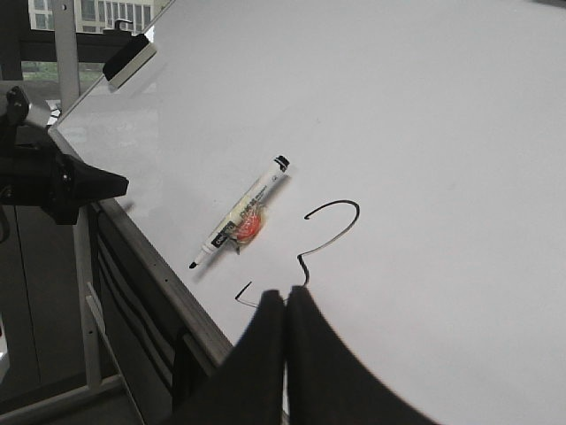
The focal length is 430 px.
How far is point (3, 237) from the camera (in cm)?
45.7
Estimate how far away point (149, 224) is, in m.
0.514
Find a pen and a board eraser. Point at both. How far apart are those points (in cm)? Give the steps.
Pen: pixel (240, 215), depth ≈ 40.5 cm
Board eraser: pixel (129, 57), depth ≈ 80.8 cm
Offset across the image ≈ 37.4 cm
Depth offset = 80.8 - 40.5 = 40.3 cm
Total distance = √(offset across the image² + depth offset²) = √(37.4² + 40.3²) = 55.0 cm
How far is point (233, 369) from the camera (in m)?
0.075
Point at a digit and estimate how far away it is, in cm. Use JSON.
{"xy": [357, 211], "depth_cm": 36.1}
